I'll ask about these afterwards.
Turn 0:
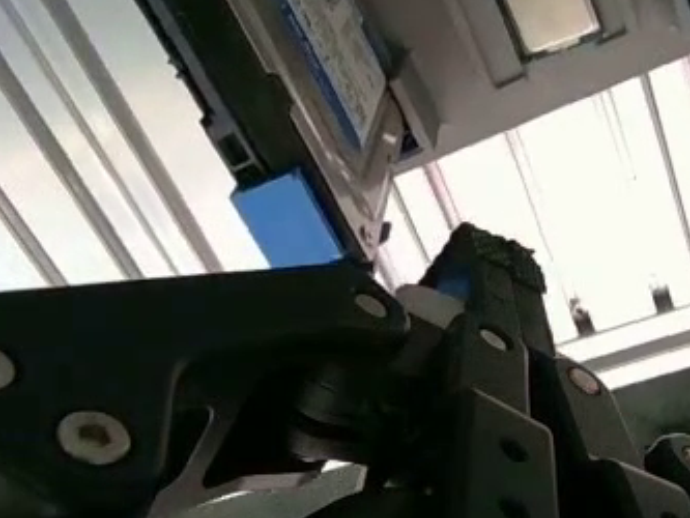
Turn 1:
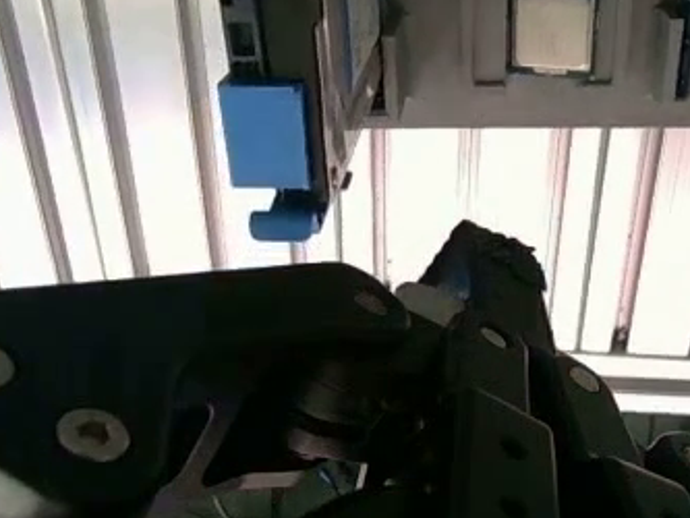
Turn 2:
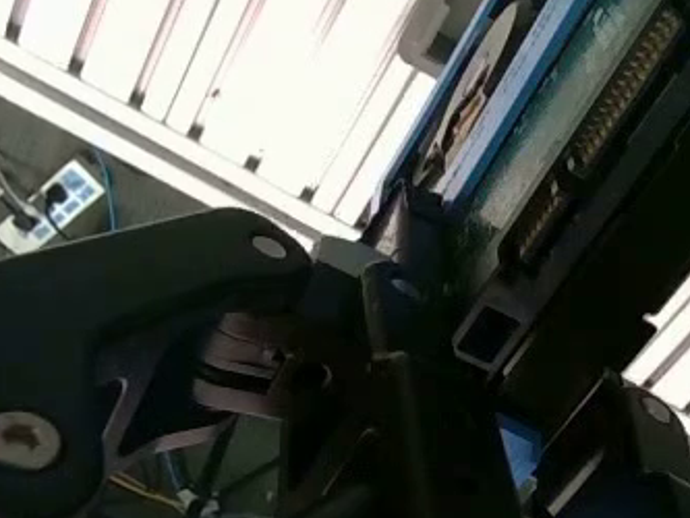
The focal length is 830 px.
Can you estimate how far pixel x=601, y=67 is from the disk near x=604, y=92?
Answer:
0.6cm
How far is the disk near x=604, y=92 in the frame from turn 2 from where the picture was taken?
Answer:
10.9cm
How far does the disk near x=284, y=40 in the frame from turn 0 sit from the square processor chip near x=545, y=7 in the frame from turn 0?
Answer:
14.1cm
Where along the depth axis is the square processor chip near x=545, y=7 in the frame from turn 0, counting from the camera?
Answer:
32.0cm
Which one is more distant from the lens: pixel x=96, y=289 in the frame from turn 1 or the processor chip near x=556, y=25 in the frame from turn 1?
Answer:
the processor chip near x=556, y=25 in the frame from turn 1
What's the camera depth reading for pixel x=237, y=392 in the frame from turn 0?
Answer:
9.8cm
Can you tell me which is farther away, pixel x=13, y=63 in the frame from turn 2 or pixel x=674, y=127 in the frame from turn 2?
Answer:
pixel x=13, y=63 in the frame from turn 2
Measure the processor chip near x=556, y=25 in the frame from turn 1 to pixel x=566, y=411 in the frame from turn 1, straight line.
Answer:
24.1cm
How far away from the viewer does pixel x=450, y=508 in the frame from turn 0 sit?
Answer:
7.8cm
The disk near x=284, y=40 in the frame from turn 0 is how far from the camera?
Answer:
22.2cm
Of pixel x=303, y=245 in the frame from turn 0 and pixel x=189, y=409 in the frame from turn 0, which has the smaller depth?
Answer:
pixel x=189, y=409 in the frame from turn 0
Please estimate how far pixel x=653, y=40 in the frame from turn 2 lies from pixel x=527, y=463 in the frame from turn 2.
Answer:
6.4cm
